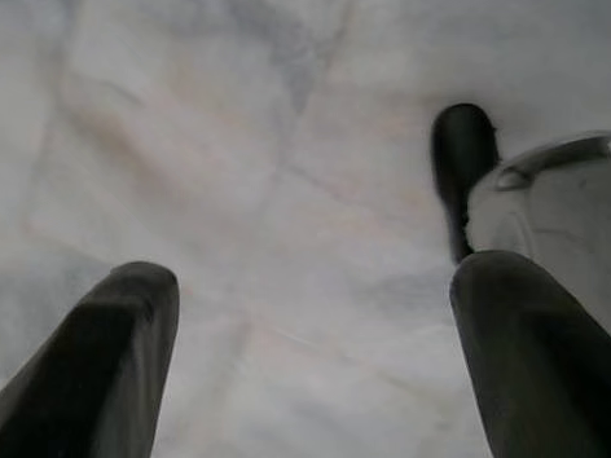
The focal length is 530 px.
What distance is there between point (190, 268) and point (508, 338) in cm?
57.2

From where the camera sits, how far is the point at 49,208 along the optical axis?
62.5cm

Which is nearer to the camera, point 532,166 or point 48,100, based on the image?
point 532,166

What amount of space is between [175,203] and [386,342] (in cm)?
29.8

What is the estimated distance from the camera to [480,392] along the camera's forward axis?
8.9 centimetres

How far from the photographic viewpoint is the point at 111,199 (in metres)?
0.616

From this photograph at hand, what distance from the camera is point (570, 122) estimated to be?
56.9cm

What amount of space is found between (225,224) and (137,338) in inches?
21.54

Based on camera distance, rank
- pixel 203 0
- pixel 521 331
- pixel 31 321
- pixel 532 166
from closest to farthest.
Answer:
1. pixel 521 331
2. pixel 532 166
3. pixel 203 0
4. pixel 31 321

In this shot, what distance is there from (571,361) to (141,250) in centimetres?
60.3

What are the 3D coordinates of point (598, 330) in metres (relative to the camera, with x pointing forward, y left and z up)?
(0.073, -0.040, -0.014)

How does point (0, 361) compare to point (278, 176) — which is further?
point (0, 361)

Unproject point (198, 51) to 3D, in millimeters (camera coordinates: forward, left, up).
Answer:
(576, 116, 193)

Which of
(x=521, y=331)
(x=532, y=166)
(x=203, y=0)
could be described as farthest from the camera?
(x=203, y=0)

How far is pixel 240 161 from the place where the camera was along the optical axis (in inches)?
23.50

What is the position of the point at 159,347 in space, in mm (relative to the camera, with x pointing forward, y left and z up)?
(85, 24, -19)

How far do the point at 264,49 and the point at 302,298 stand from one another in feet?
0.925

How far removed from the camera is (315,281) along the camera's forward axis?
0.620 meters

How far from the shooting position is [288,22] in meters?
0.565

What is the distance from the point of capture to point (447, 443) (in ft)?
2.136

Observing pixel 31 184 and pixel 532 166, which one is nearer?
pixel 532 166

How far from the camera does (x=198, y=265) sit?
0.625 meters

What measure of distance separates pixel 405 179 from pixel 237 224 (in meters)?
0.197
